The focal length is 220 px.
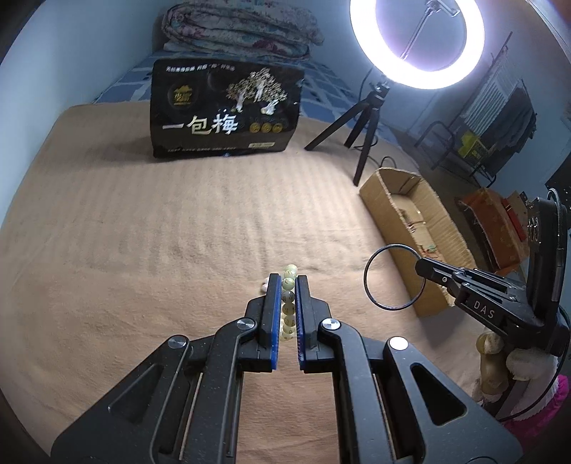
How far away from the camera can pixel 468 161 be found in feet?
5.284

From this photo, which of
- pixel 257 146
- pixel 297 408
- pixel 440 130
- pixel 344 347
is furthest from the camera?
pixel 440 130

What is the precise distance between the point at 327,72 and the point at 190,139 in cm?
115.9

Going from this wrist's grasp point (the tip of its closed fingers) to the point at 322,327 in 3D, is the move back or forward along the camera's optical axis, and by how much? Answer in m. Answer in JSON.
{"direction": "back", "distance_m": 0.057}

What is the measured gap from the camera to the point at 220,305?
21.0 cm

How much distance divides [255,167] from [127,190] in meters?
0.201

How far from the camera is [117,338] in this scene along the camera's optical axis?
0.148 metres

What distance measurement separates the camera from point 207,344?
6.5cm

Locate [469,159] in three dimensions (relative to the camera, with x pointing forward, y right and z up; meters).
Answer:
(1.590, 1.882, 0.673)

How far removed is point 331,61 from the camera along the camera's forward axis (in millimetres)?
1293

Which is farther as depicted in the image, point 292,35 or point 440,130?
point 440,130

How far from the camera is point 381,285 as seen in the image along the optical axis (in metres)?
0.290

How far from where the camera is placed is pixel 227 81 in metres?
0.256

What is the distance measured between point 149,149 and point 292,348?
351mm

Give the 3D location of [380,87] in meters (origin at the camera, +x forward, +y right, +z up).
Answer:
(0.307, 0.167, 0.243)

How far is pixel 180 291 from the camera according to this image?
203 mm

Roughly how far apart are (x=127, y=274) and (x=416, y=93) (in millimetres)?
2288

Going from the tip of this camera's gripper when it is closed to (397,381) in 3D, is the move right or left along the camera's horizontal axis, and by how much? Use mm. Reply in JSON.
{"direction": "right", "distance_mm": 33}

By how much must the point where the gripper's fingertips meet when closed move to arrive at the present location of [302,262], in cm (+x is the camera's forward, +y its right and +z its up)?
(14.3, 2.2, -1.2)

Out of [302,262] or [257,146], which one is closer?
[302,262]

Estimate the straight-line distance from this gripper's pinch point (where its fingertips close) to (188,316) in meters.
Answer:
0.128

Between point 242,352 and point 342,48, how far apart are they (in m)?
1.808

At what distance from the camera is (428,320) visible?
281 mm

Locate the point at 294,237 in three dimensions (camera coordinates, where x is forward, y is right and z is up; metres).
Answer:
(0.290, 0.012, -0.016)

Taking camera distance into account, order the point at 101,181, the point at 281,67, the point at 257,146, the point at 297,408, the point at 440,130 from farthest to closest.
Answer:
1. the point at 440,130
2. the point at 257,146
3. the point at 281,67
4. the point at 101,181
5. the point at 297,408

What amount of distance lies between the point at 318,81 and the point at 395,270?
89.8 cm
